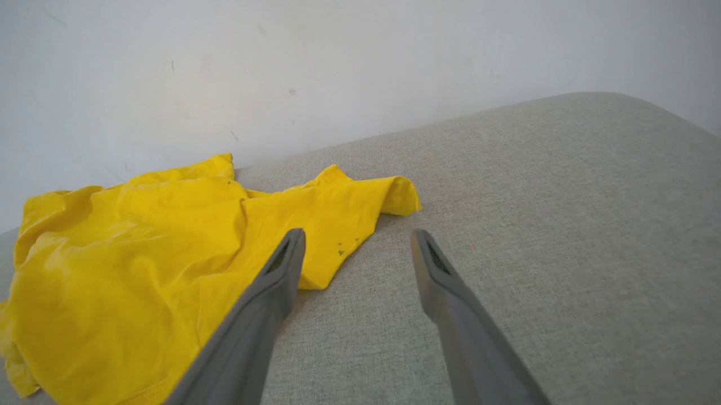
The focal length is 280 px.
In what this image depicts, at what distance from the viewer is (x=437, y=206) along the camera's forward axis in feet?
0.723

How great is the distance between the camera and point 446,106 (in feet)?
1.443

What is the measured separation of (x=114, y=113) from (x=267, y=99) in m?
0.255

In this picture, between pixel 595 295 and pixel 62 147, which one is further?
pixel 62 147

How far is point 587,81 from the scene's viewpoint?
41.2cm

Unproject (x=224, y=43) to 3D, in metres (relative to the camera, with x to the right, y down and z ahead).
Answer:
(-0.180, -0.215, 0.376)

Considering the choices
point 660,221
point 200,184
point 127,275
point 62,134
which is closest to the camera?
point 660,221

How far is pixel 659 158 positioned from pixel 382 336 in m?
0.259

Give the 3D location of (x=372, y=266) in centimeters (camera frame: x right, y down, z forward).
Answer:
(1.0, 4.5, 19.1)

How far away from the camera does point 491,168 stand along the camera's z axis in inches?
9.54

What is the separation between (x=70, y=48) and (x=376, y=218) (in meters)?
0.505

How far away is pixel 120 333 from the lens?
17.2cm

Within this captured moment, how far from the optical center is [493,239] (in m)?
0.186

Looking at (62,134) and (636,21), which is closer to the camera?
(636,21)

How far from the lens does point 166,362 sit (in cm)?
16.3

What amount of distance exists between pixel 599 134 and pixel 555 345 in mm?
217

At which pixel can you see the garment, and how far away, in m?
[141, 253], 0.206 m

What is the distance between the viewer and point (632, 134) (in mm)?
242
